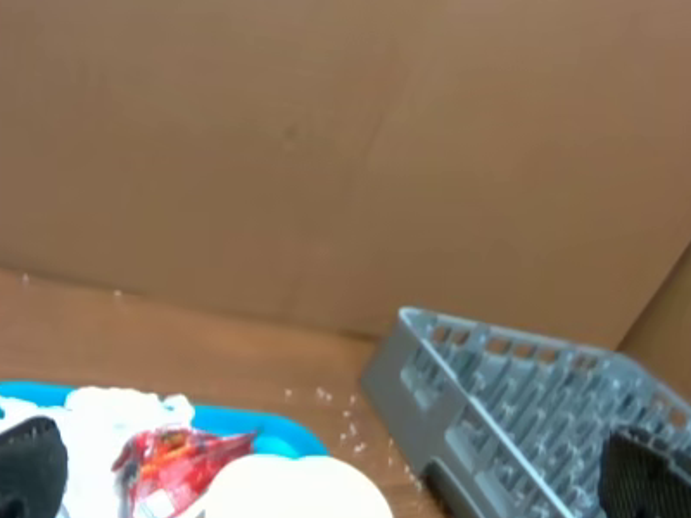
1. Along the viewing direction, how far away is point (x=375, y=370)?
Somewhere near 0.662m.
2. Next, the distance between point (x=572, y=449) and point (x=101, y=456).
roughly 0.511m
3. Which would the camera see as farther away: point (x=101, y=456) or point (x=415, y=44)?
It would be point (x=415, y=44).
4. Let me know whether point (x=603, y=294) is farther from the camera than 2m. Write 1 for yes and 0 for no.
0
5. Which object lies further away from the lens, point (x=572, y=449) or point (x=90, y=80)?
Point (x=572, y=449) is further.
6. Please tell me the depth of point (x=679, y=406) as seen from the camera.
About 0.779m from the camera.
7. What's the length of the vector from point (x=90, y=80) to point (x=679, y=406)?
approx 0.833m
